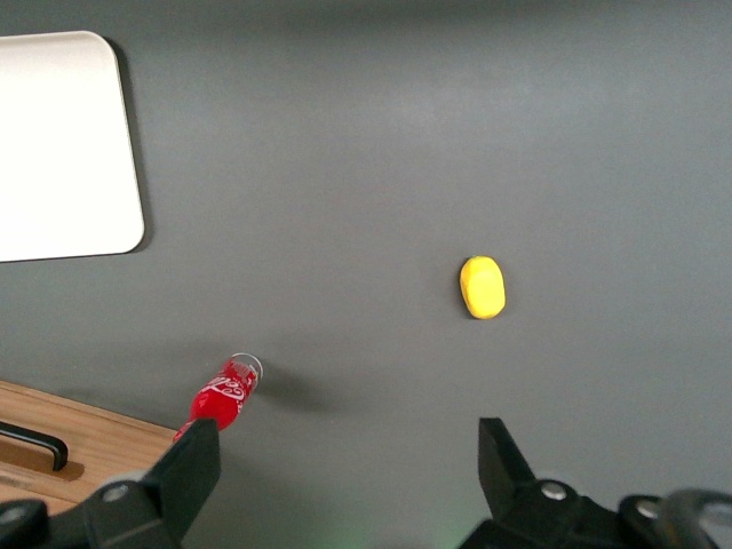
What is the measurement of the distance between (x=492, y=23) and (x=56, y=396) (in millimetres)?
762

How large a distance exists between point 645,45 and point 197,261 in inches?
24.60

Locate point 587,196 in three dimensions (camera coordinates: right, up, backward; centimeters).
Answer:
(27.9, 10.2, -56.5)

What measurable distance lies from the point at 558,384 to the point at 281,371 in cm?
38.6

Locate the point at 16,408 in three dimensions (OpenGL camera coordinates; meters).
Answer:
(-0.459, -0.173, -0.565)

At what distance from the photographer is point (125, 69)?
536 mm

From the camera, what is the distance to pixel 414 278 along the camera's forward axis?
58.5 cm

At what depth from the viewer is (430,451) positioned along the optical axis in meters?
0.630

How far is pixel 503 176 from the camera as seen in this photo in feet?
1.839

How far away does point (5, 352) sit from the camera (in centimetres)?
60.3

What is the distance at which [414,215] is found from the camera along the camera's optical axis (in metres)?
0.569

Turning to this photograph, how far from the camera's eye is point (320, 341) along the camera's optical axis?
0.601m

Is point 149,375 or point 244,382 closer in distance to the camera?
point 244,382

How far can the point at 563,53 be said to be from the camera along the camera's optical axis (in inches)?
21.03

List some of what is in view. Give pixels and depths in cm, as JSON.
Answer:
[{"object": "pale cream-pink tray", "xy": [62, 144], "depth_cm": 55.1}, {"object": "coke bottle", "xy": [222, 397], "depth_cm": 50.1}, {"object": "two-drawer wooden cabinet", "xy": [70, 440], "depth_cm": 53.9}]

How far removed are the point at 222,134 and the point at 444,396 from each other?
455 mm

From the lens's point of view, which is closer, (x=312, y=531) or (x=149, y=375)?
(x=149, y=375)

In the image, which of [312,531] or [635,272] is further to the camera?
[312,531]
